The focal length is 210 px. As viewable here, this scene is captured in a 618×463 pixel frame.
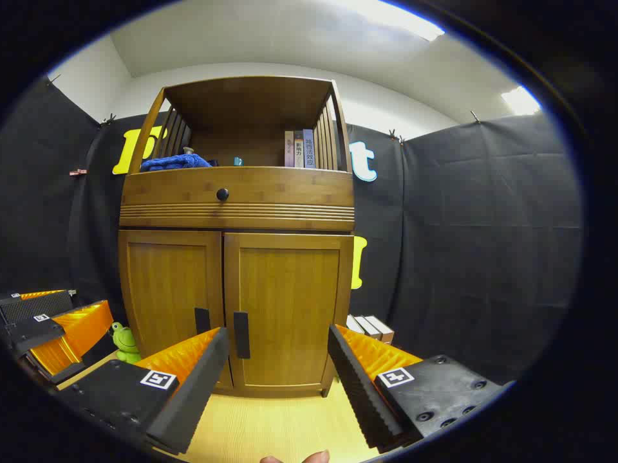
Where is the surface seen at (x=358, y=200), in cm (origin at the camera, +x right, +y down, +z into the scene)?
(27.7, -19.3, 110.0)

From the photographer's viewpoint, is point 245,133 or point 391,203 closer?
point 245,133

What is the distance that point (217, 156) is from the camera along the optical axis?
72.6 cm

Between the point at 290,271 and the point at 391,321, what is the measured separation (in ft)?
3.580

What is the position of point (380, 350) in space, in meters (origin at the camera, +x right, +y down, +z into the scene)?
(0.044, 0.076, 0.095)

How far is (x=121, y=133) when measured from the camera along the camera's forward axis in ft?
2.158

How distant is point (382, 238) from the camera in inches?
44.94

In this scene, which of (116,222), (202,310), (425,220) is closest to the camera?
(202,310)

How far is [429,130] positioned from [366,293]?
5.359 ft

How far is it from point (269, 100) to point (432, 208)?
3.322 ft

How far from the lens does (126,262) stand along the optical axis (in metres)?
0.320

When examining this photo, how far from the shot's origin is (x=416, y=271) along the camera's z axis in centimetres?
106.9

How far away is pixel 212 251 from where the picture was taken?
1.208 ft

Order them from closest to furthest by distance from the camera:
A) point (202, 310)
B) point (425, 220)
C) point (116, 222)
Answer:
point (202, 310) < point (116, 222) < point (425, 220)

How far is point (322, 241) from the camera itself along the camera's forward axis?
414 mm

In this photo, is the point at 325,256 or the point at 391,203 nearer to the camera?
the point at 325,256

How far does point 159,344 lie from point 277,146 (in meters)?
0.879

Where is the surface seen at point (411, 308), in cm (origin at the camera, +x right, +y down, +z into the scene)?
(62.6, 49.9, 103.8)

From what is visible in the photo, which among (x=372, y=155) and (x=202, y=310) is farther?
(x=372, y=155)

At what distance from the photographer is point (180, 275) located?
35.3 cm

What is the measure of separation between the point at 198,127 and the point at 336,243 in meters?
0.802

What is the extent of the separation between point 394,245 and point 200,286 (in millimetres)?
1099

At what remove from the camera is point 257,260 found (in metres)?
0.388
